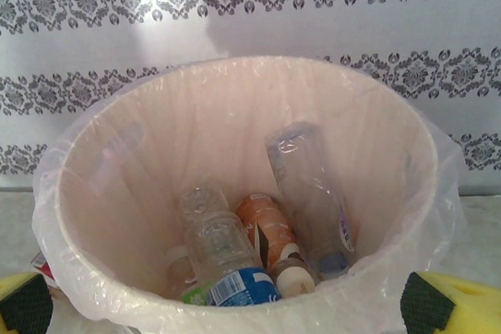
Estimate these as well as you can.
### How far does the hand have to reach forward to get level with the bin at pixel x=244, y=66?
I'd say 11.5 in.

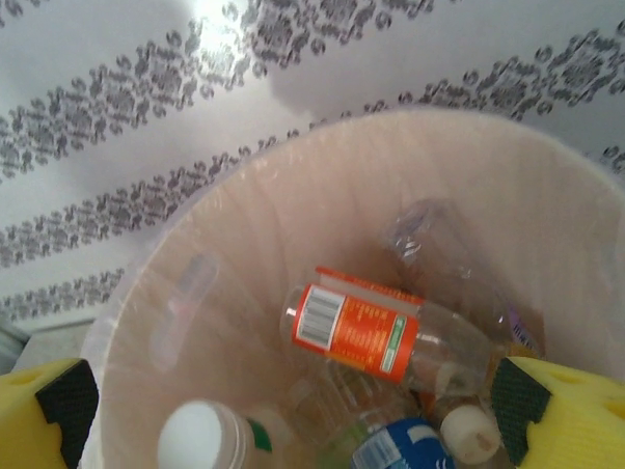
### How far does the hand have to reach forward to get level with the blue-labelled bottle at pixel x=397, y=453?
I'd say 3.6 in.

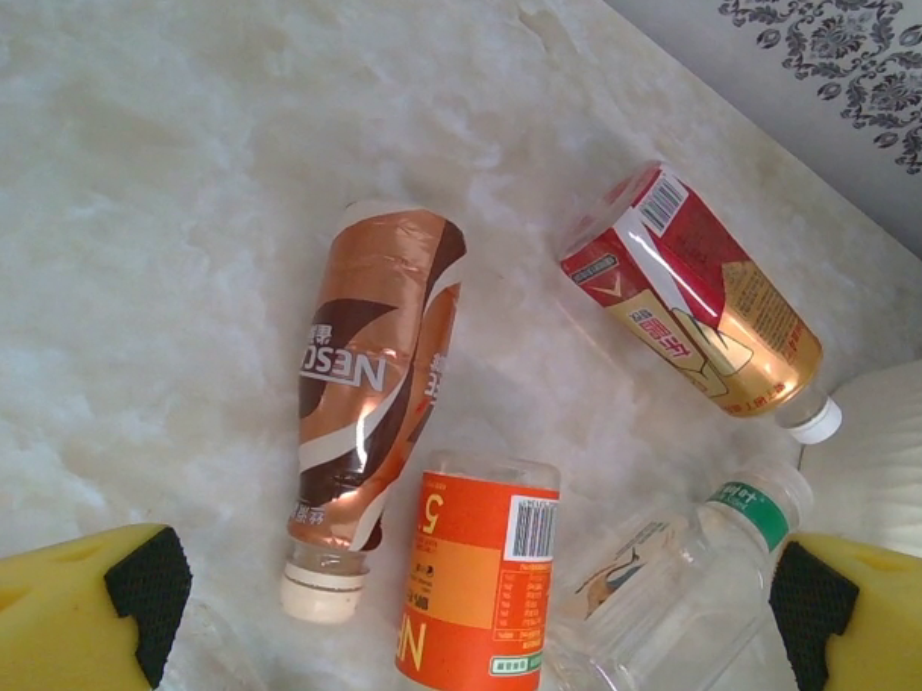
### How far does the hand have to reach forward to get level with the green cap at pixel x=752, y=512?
I'd say 6.3 in.

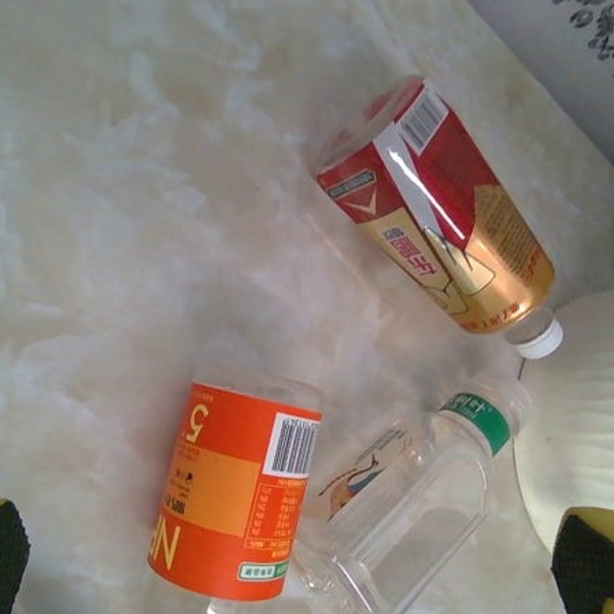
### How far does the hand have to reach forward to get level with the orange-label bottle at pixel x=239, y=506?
I'd say 3.3 in.

